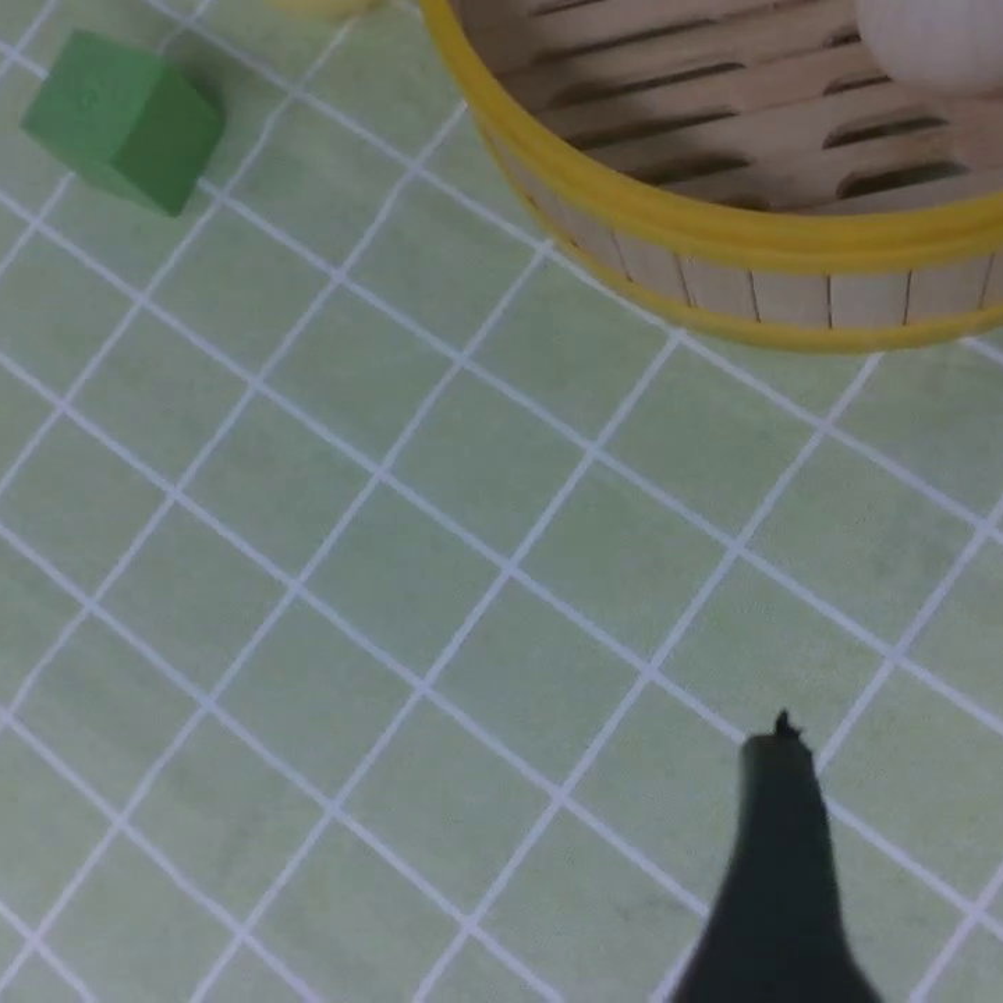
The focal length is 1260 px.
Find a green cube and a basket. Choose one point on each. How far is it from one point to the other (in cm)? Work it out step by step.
Green cube: at (123, 120), depth ≈ 36.5 cm
Basket: at (822, 211), depth ≈ 31.1 cm
Offset in the image plane ≈ 19.5 cm
Depth offset = 36.5 − 31.1 = 5.4 cm
Distance = √(offset in the image plane² + depth offset²) = √(19.5² + 5.4²) = 20.2 cm
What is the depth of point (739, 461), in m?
0.344
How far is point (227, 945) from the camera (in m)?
0.344
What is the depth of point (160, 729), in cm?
36.4
